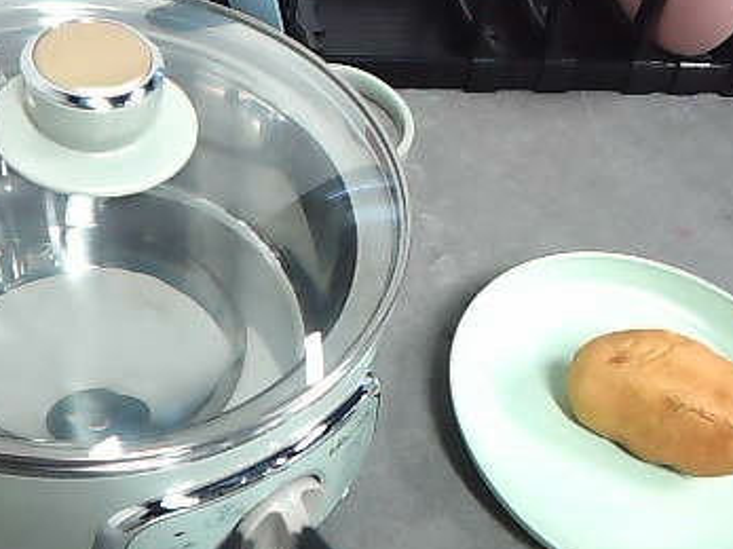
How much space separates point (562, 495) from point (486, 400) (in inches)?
2.35

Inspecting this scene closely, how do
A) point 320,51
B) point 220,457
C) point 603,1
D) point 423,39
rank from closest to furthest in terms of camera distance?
point 220,457, point 320,51, point 423,39, point 603,1

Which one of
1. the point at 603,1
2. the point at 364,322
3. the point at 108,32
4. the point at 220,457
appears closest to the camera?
the point at 220,457

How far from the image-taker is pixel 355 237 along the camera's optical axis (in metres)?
0.381

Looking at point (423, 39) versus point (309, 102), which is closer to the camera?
point (309, 102)

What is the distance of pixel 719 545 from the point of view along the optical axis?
46.5cm

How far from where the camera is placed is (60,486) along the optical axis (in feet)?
0.912

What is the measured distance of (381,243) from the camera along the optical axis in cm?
37.2

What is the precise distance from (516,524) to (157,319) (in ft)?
0.638

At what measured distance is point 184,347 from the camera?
17.35 inches

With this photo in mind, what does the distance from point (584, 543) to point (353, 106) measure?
226 millimetres

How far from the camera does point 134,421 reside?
40.9cm

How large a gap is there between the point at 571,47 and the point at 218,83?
34.6cm

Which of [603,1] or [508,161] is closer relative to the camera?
[508,161]

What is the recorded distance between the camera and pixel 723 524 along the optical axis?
474 mm

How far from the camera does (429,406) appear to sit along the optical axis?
1.605 feet

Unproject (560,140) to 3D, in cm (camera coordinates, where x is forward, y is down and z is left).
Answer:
(65.1, -8.8, -12.7)

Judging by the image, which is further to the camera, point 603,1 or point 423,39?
point 603,1

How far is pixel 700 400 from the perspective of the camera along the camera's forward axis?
45.4 centimetres

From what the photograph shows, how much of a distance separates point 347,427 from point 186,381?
0.400 feet

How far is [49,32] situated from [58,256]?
0.151 m

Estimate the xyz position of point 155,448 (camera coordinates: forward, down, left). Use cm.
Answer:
(28.6, 5.3, 6.4)

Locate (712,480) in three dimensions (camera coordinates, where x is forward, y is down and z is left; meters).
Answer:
(0.491, 0.103, -0.171)
